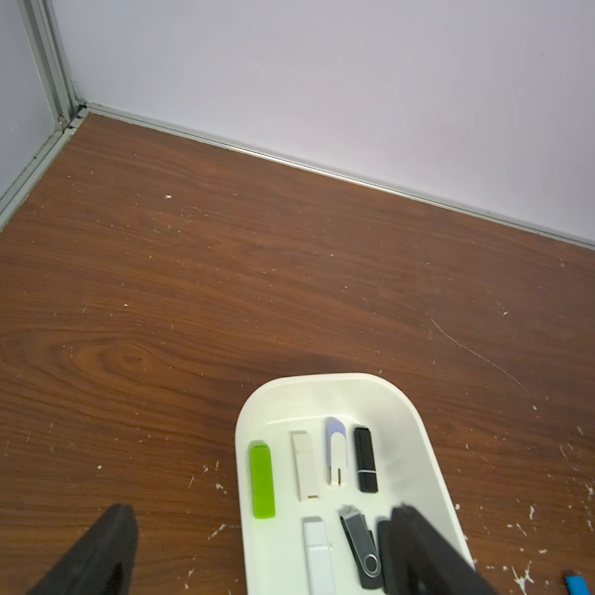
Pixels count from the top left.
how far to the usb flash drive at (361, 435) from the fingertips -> 26.1 centimeters
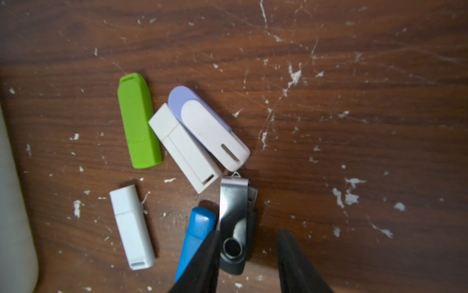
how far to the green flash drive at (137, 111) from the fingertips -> 10.7 centimeters
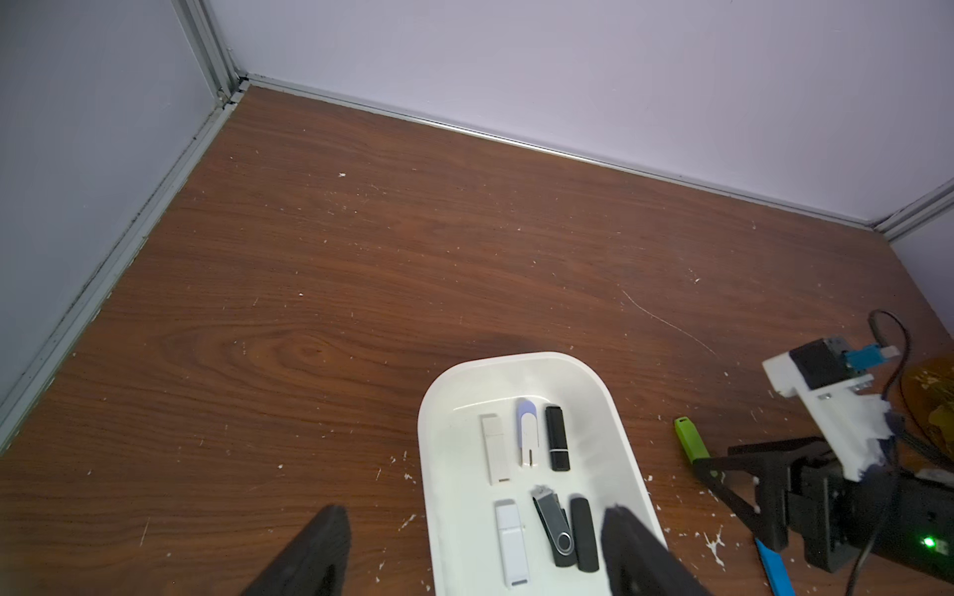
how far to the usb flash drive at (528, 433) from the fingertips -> 22.7 centimeters
